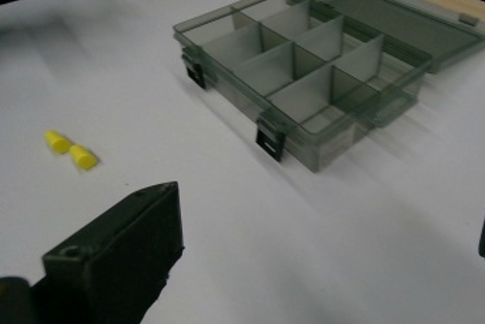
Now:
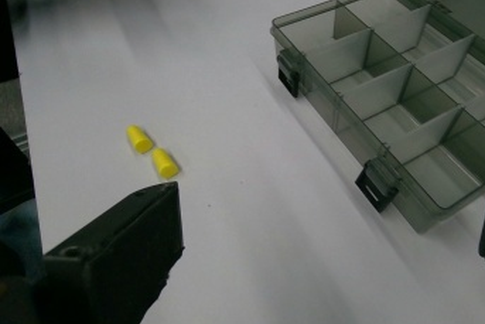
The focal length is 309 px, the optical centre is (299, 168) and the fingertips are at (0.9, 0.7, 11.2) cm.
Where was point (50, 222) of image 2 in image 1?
out of view
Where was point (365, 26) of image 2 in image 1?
[253, 21]
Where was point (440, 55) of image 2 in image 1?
[318, 34]
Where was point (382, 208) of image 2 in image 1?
[280, 157]
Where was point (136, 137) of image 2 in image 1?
[52, 139]
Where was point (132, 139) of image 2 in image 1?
[49, 141]
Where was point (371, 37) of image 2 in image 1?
[260, 29]
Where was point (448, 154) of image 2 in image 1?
[335, 109]
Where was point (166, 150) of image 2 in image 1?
[85, 147]
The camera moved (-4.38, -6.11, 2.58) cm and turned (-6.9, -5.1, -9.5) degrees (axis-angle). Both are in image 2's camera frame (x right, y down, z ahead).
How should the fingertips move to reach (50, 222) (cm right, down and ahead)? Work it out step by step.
In image 1: out of view, so can't triangulate
Depth by eye ≈ 20.7 cm
Right of the camera ≈ -16.9 cm
Down from the camera ≈ 3.7 cm
Offset = (right, down, depth) - fingertips = (-16.9, 3.7, 20.7) - (0.9, 0.7, 11.2) = (-17.8, 3.0, 9.5) cm
Is that point where the fingertips would close? no
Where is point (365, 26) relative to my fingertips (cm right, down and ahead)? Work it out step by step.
In image 1: (253, 21)
Lens distortion: small
With the camera's turn undone = (253, 21) rotated by (6.9, 5.1, 9.5) degrees = (308, -30)
Disparity in x = 308 - 365 = -57 px
Pixels from centre = 308 - 299 = 9 px
Depth = (focal length * move right - pixels from centre * move ahead) / disparity = (309 * (-4.38) - 9 * 2.58) / (-57) = (-1353.42 - 23.22) / (-57) = -1376.64 / (-57) = 24.2 cm
Right of the camera = (x - centre x) * depth / focal length = (365 - 299) * 24.2 / 309 = 5.2 cm
Down from the camera = (y - centre y) * depth / focal length = (26 - 168) * 24.2 / 309 = -11.1 cm
Offset = (right, down, depth) - fingertips = (5.2, -11.1, 24.2) - (0.9, 0.7, 11.2) = (4.3, -11.8, 13.0) cm
Is that point where the fingertips would close? no
